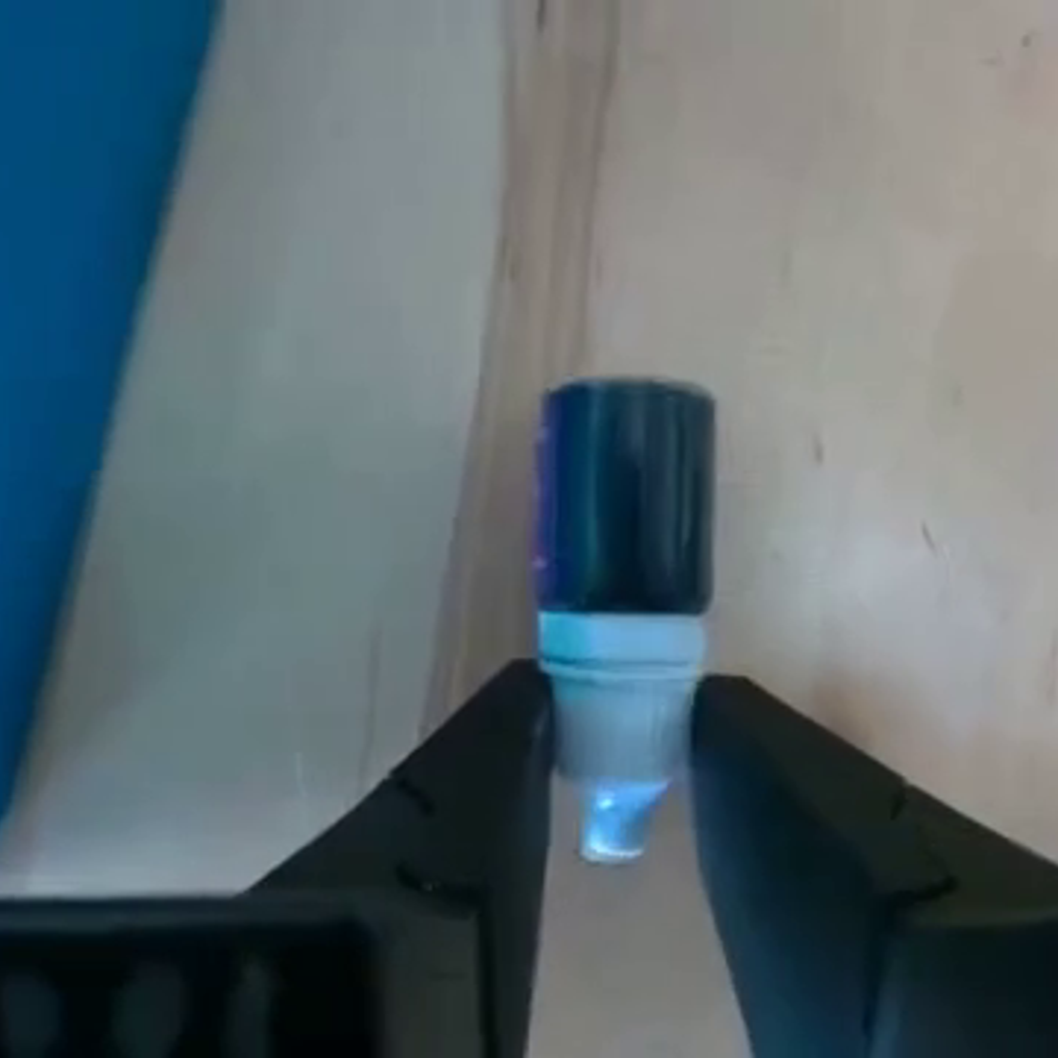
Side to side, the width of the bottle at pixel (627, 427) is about 0.6 inches.
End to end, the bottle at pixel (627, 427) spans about 1.9 inches.
